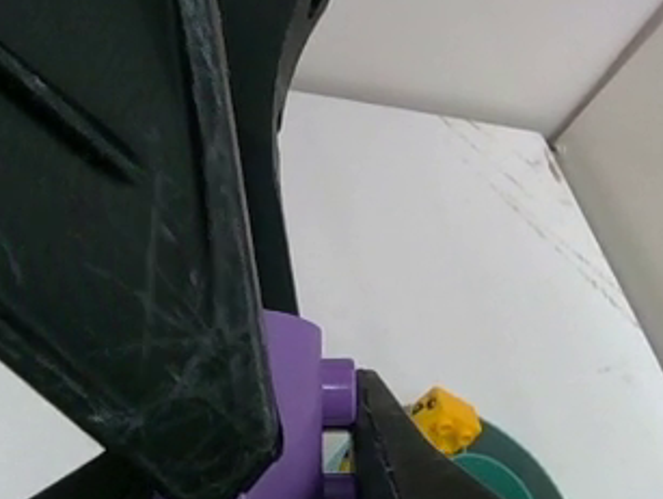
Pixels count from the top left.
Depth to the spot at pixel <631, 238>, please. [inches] about 33 inches
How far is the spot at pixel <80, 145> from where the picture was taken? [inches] about 4 inches
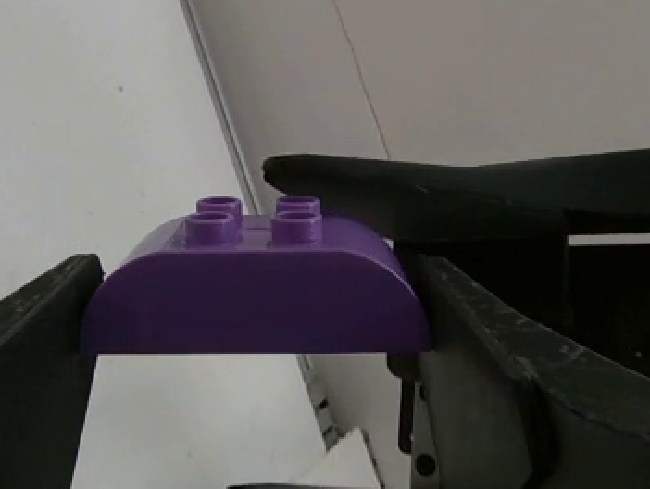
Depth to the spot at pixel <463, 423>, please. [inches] about 4 inches
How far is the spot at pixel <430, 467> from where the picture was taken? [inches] about 8 inches
